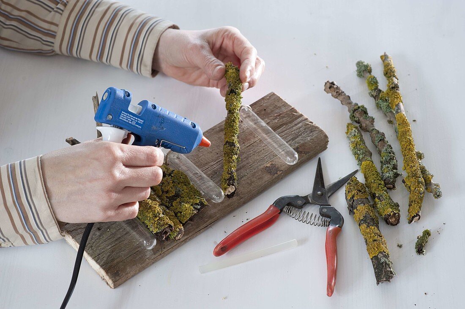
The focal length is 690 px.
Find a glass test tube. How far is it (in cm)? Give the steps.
Position in the image: (268, 135)
Edges: (240, 107), (296, 162)
Apparent span = sqrt((296 - 240)^2 + (162 - 107)^2) = 78 px
True span: about 9.4 cm
Depth = focal length * true span / apparent span = 690 * 9.4 / 78 = 83.2 cm
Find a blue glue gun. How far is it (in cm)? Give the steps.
Position in the image: (146, 123)
Edges: (98, 108), (209, 144)
Apparent span = sqrt((209 - 98)^2 + (144 - 108)^2) = 117 px
True span: about 12.4 cm
Depth = focal length * true span / apparent span = 690 * 12.4 / 117 = 73.1 cm
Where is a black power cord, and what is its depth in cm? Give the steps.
Position in the image: (77, 264)
Edges: (64, 308), (89, 223)
Apparent span = sqrt((89 - 64)^2 + (308 - 223)^2) = 89 px
True span: about 9.2 cm
Depth = focal length * true span / apparent span = 690 * 9.2 / 89 = 71.3 cm
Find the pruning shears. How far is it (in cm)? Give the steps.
Position in the image: (302, 216)
Edges: (214, 248), (337, 211)
Apparent span = sqrt((337 - 214)^2 + (248 - 211)^2) = 128 px
True span: about 14.2 cm
Depth = focal length * true span / apparent span = 690 * 14.2 / 128 = 76.5 cm
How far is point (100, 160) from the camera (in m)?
0.685
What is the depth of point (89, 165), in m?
0.687
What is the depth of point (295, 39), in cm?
101.2
